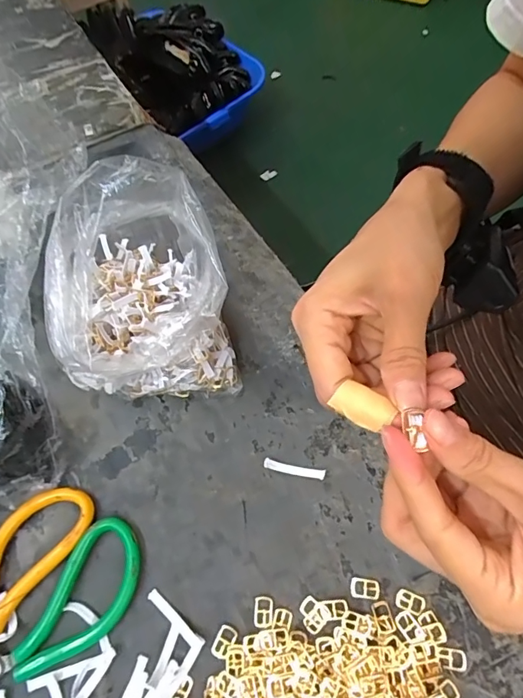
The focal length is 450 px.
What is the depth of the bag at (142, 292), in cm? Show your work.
Opposite edges: (135, 156), (135, 398)
Actual size ≈ 18.2 cm
Size in the image = 398 − 156 = 242 px
Depth = focal length × actual size ÷ size in the image = 450 × 18.2 ÷ 242 = 33.8 cm
